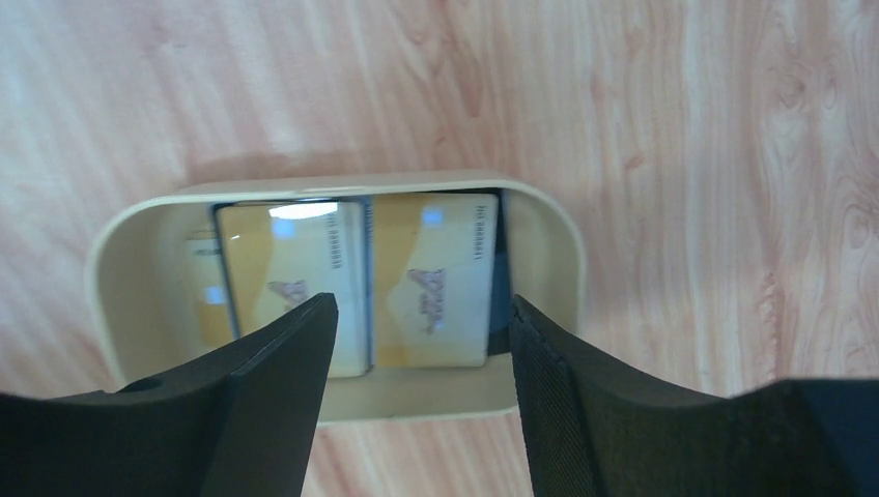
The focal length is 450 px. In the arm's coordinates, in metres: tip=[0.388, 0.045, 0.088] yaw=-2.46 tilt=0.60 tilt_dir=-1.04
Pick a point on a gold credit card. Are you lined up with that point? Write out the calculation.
Gold credit card: pixel (431, 227)
Where the gripper would land if it went straight down: (411, 259)
Offset right in the picture ≈ 0.009 m
Offset up in the picture ≈ 0.014 m
Picture right, in the arm's axes = (cos(yaw), sin(yaw)) = (cos(-2.46), sin(-2.46)) = (-0.777, -0.630)
Picture up, in the arm's axes = (-sin(yaw), cos(yaw)) = (0.630, -0.777)
Move = offset right · picture right + offset up · picture up = 0.009 · (-0.777, -0.630) + 0.014 · (0.630, -0.777) = (0.002, -0.017) m
New position = tip + move = (0.388, 0.045) + (0.002, -0.017) = (0.390, 0.028) m
Distance to move = √(0.002² + (-0.017)²) = 0.017 m
Lined up (within 0.02 m)? 0.017 < 0.02, so yes
